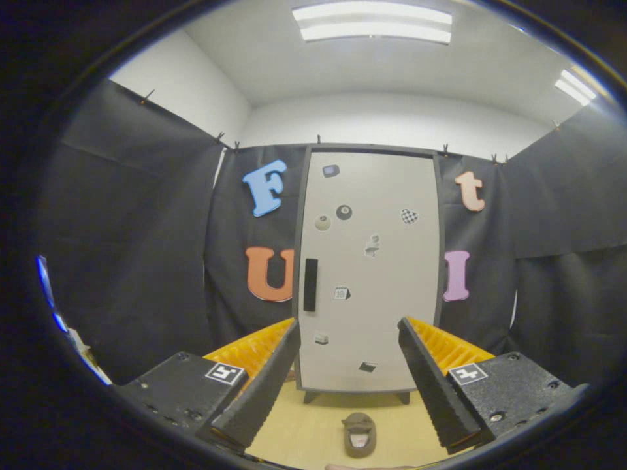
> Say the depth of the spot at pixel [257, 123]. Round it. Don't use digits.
one hundred seventy-three centimetres
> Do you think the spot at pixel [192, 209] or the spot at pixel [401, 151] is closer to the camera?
the spot at pixel [401, 151]
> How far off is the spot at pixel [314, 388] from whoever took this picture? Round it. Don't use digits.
forty-eight centimetres
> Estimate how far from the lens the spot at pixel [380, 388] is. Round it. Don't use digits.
forty-four centimetres
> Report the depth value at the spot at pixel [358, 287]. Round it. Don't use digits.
fifty centimetres
